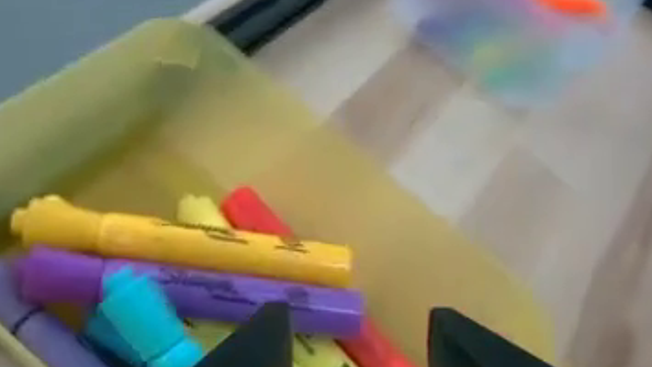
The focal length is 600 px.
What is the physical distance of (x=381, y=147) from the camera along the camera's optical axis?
31.0 centimetres

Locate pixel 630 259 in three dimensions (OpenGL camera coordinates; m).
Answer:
(0.164, -0.041, -0.321)

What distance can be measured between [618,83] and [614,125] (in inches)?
1.68

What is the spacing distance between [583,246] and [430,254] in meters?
0.134

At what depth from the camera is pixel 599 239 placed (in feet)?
1.057

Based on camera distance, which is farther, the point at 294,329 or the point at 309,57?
the point at 309,57

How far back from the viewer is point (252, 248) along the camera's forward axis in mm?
215

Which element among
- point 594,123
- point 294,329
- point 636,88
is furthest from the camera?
point 636,88

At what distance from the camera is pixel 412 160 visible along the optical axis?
0.312 metres

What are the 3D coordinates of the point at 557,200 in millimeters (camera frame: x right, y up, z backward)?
(127, -10, -328)

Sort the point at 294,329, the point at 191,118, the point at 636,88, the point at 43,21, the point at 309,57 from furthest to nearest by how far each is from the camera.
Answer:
the point at 43,21, the point at 636,88, the point at 309,57, the point at 191,118, the point at 294,329

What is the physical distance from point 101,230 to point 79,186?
4.6 cm

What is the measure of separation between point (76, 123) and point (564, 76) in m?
0.261

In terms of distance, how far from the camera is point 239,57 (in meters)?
0.225

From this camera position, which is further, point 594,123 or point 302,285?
point 594,123

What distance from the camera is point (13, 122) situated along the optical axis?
0.192 metres

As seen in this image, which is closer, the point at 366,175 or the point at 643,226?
the point at 366,175

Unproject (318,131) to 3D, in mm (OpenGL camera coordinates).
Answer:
(-3, 19, -224)

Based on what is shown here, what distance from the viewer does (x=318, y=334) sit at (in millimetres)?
218

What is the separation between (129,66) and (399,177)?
0.141 meters

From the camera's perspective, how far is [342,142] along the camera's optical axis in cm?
22.1

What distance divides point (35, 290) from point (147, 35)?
0.098 meters

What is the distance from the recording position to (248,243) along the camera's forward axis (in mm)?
216
